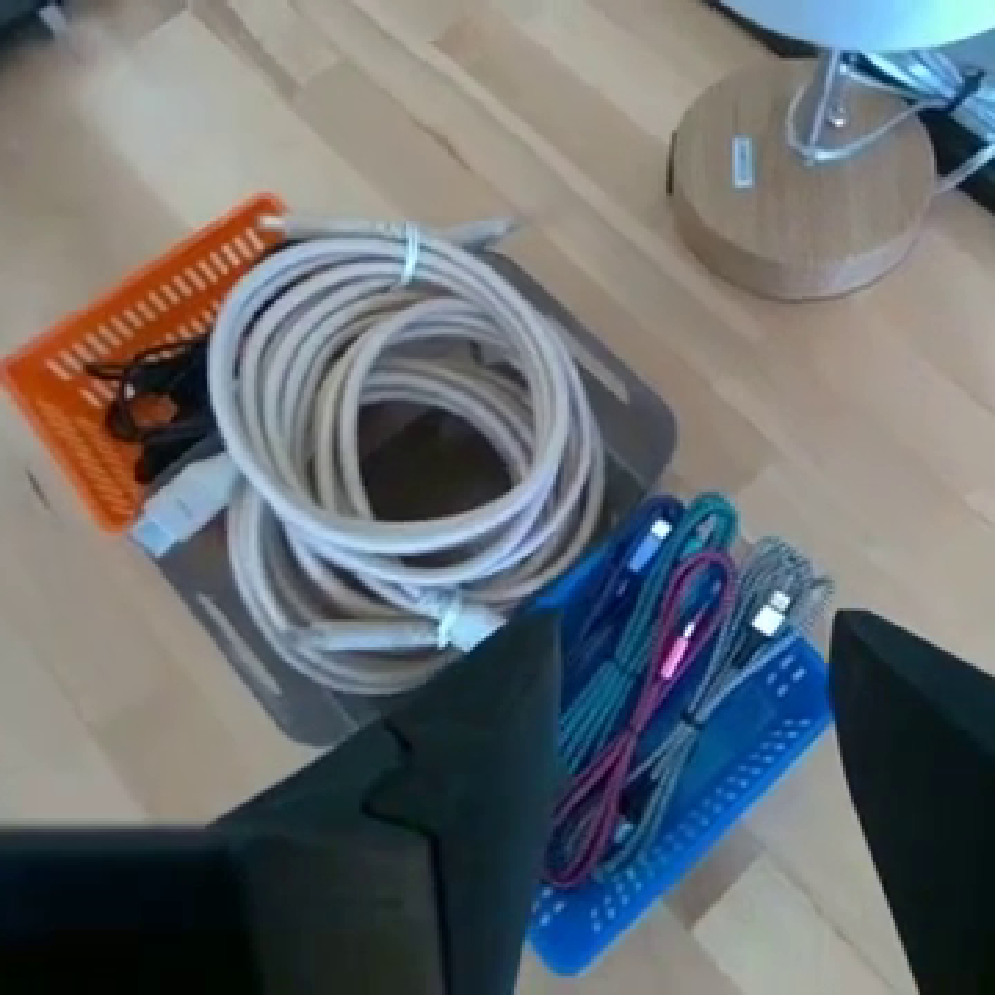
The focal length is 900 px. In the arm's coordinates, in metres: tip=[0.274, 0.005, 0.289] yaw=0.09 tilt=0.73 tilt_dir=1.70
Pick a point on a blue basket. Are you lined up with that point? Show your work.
Blue basket: pixel (775, 717)
Where the gripper would land if lowered straight down: (674, 786)
Offset right in the picture ≈ 0.043 m
Offset up in the picture ≈ 0.027 m
Picture right, in the arm's axes = (cos(yaw), sin(yaw)) = (cos(0.09), sin(0.09)) = (0.996, 0.090)
Picture up, in the arm's axes = (-sin(yaw), cos(yaw)) = (-0.090, 0.996)
Move = offset right × picture right + offset up × picture up = 0.043 × (0.996, 0.090) + 0.027 × (-0.090, 0.996) = (0.040, 0.031) m
Target = tip + move = (0.274, 0.005) + (0.040, 0.031) = (0.314, 0.036) m
Distance to move = √(0.040² + 0.031²) = 0.051 m
Lined up (within 0.02 m)? 0.051 ≥ 0.02, so no
